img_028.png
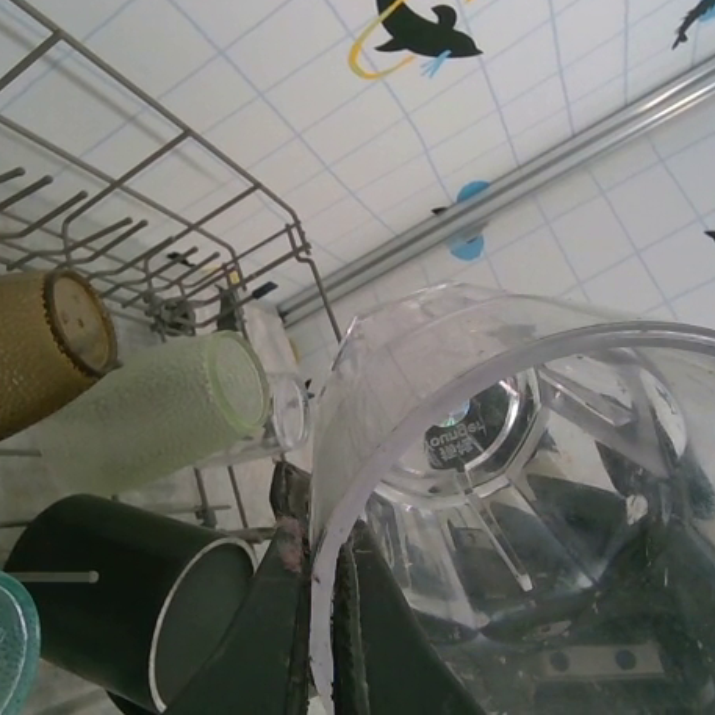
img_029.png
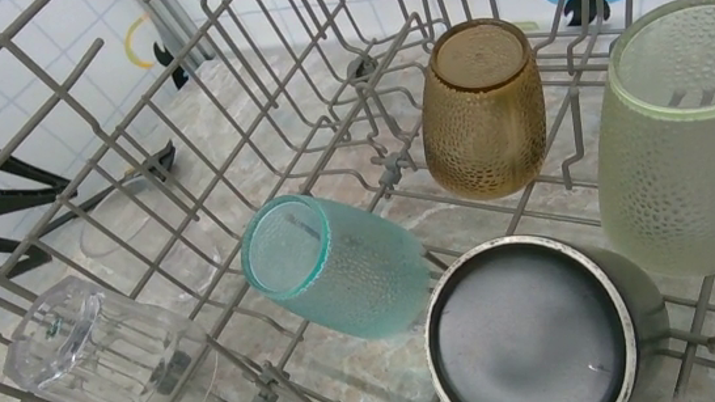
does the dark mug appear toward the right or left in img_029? right
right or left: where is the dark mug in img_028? left
